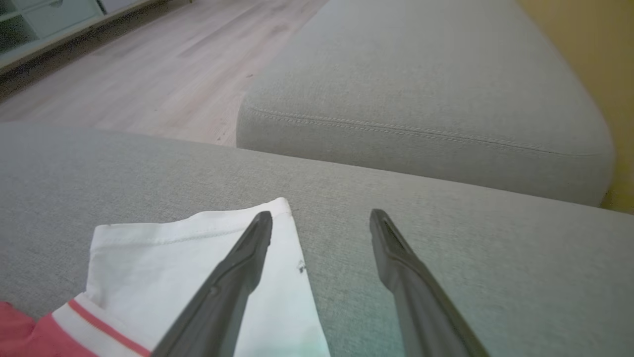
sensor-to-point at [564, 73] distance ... 37 cm
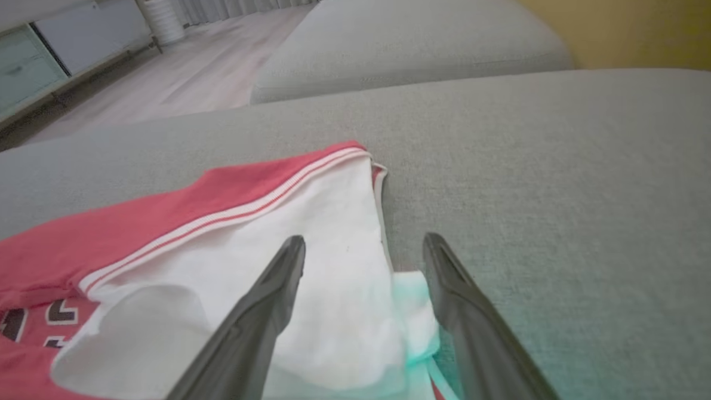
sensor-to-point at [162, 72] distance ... 207 cm
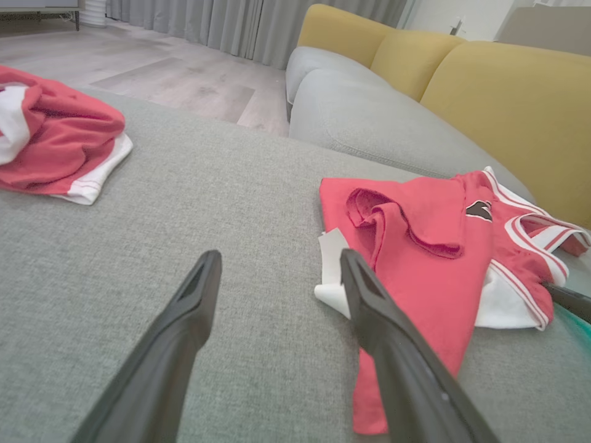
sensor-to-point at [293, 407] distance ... 13 cm
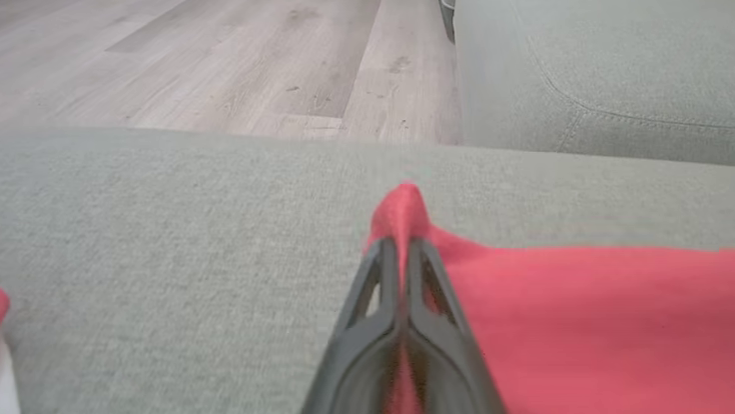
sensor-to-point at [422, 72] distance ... 136 cm
